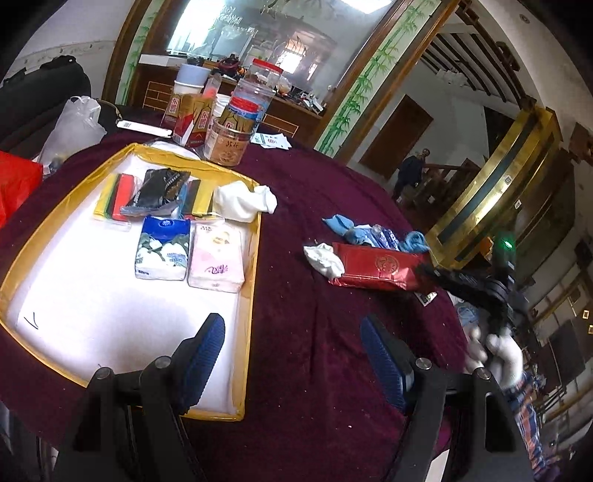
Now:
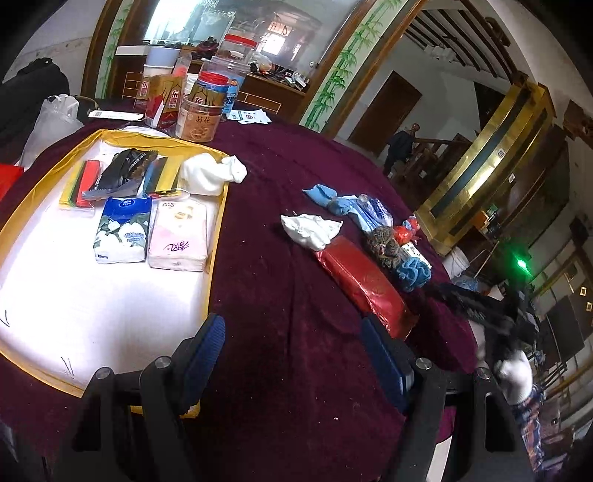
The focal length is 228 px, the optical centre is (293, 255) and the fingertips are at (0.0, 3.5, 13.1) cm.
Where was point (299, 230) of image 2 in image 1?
[321, 260]
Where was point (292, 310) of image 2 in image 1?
[315, 331]
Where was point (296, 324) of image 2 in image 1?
[318, 344]
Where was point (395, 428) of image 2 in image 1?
[400, 436]
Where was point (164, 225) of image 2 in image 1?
[204, 248]
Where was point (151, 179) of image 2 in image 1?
[186, 200]
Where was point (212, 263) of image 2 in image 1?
[252, 289]
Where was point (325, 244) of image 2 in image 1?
[343, 272]
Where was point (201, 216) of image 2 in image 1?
[237, 242]
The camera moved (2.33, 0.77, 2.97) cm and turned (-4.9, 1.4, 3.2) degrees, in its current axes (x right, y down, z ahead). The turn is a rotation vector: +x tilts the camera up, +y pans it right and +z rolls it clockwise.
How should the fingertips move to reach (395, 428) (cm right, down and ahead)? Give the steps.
Same point in image 1: (400, 436)
Lens distortion: too large to triangulate
Depth ≈ 17.3 cm
Right of the camera ≈ 11.0 cm
Down from the camera ≈ 18.4 cm
From the fingertips = (right, down, depth) − fingertips = (11.0, 18.4, 17.3) − (0.0, 3.5, 13.1) = (11.0, 14.9, 4.2) cm
Between the fingers? no
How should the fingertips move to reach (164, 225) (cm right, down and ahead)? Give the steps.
Same point in image 1: (204, 248)
Lens distortion: too large to triangulate
Depth ≈ 18.9 cm
Right of the camera ≈ -12.1 cm
Down from the camera ≈ -2.8 cm
From the fingertips = (right, down, depth) − fingertips = (-12.1, -2.8, 18.9) − (0.0, 3.5, 13.1) = (-12.1, -6.3, 5.8) cm
Between the fingers? no
